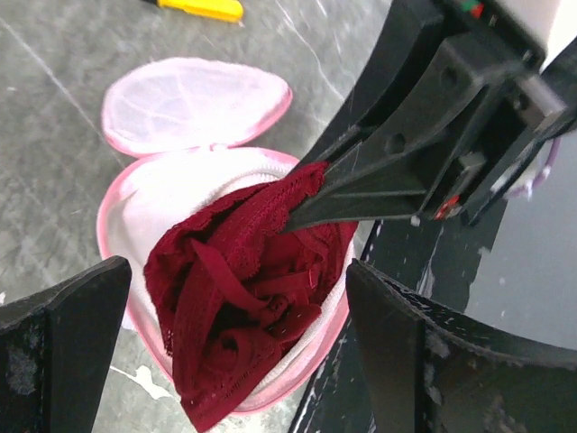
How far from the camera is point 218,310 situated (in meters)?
0.170

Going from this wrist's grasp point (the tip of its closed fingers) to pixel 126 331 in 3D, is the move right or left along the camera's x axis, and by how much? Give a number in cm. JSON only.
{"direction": "left", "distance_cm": 11.0}

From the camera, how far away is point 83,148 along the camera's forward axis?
321 millimetres

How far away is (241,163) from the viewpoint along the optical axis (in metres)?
0.230

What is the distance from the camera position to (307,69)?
408 millimetres

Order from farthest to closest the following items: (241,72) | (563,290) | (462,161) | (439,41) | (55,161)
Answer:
(563,290)
(241,72)
(55,161)
(462,161)
(439,41)

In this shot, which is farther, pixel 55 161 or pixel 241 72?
pixel 241 72

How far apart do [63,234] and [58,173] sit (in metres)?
0.052

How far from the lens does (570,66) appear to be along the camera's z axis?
0.536 feet

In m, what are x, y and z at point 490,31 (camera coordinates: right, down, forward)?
(0.070, -0.064, 0.141)

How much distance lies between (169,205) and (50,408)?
0.483ft

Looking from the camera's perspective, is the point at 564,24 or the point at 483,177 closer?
the point at 564,24

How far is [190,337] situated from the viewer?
0.162m

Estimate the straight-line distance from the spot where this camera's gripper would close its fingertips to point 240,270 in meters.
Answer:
0.016

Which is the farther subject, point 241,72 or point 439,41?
point 241,72

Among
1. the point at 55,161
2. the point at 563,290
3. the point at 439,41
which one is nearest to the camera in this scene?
the point at 439,41

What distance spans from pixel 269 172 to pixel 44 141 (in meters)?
0.215

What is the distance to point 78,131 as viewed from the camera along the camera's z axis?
1.059 ft

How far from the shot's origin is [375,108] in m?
0.176

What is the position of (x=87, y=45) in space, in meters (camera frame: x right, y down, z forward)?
(-0.186, -0.158, 0.341)

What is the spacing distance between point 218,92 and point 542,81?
26.3cm

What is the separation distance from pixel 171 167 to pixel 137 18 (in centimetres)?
22.0

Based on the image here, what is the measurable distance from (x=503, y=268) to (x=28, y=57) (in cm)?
50.2

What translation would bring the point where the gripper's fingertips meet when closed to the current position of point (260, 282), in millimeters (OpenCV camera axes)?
(6, 14, 42)

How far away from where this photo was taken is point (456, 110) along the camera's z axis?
0.146 m

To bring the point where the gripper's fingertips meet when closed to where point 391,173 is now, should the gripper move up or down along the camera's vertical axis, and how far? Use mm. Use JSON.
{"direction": "up", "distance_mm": 39}

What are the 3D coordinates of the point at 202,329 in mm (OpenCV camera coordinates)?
(-36, 48, 161)
